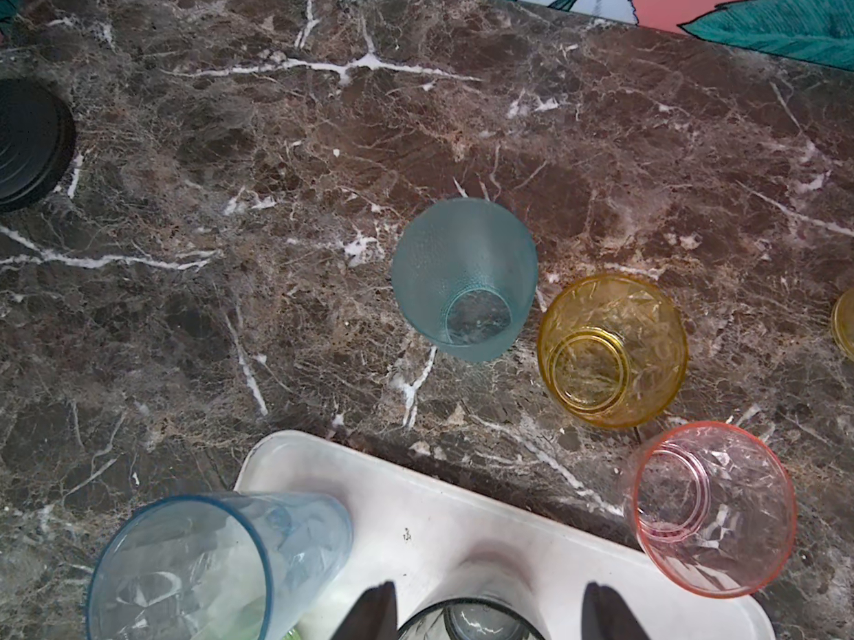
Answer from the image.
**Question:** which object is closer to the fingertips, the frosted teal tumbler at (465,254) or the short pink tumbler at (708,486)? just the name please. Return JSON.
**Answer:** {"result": "frosted teal tumbler"}

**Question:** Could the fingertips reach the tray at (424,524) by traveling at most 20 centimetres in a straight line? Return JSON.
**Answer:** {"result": false}

